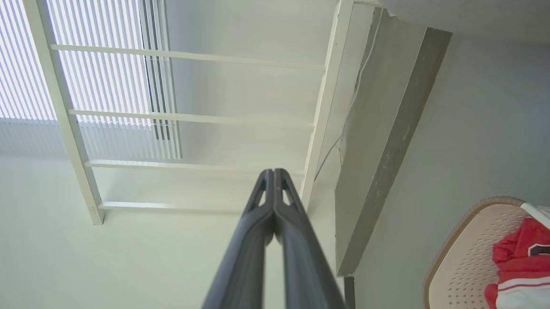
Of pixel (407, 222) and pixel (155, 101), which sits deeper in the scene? Pixel (155, 101).
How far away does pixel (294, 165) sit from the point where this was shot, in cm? ~110.4 centimetres.
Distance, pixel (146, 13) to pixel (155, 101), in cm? ~27.0 centimetres.
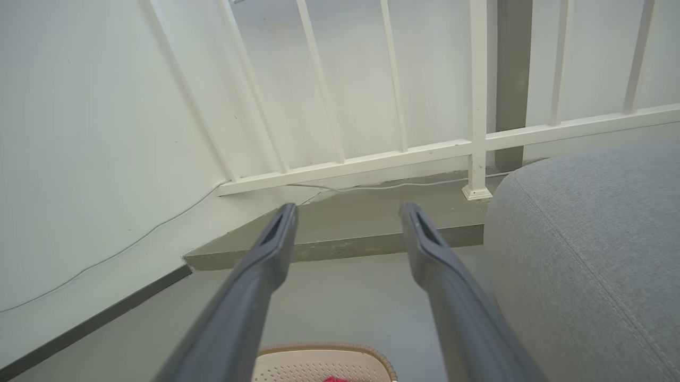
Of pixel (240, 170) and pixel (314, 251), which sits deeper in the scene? Pixel (240, 170).
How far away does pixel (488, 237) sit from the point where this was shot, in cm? ~47.9 centimetres.
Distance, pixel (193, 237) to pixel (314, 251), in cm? ~44.7 centimetres.
